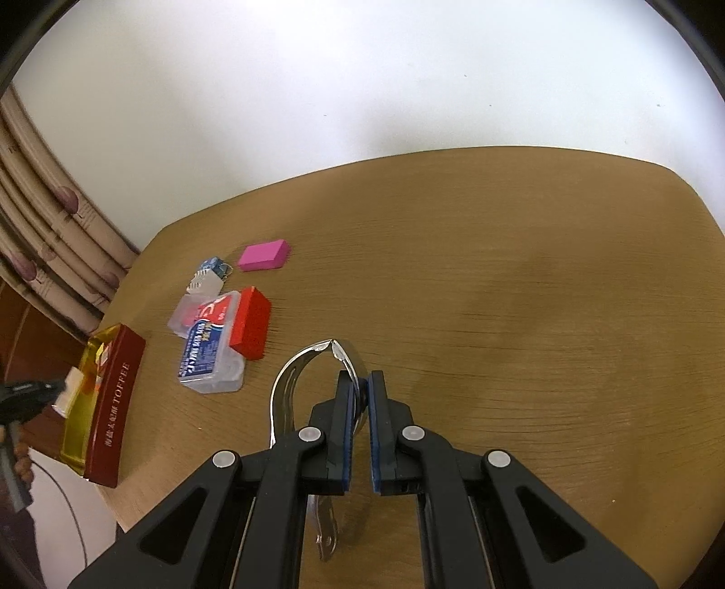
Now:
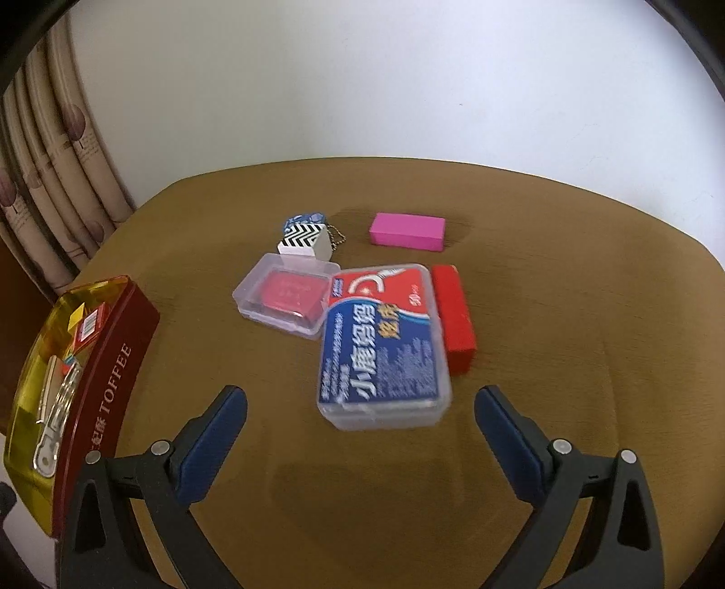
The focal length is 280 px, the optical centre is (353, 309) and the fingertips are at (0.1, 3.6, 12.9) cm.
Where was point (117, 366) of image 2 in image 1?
[121, 376]
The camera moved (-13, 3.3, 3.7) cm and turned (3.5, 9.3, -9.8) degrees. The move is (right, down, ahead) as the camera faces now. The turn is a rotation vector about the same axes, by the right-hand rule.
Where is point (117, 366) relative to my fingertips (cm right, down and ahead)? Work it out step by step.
In image 1: (121, 376)
Lens distortion: too large to triangulate
Estimated depth ≈ 18.3 cm
Right of the camera ≈ -21.6 cm
Down from the camera ≈ 5.2 cm
From the fingertips = (right, down, depth) − fingertips = (-21.6, 5.2, 18.3) − (0.1, 3.6, 12.9) = (-21.7, 1.6, 5.4) cm
If I closed now, would that point be between the fingertips? no
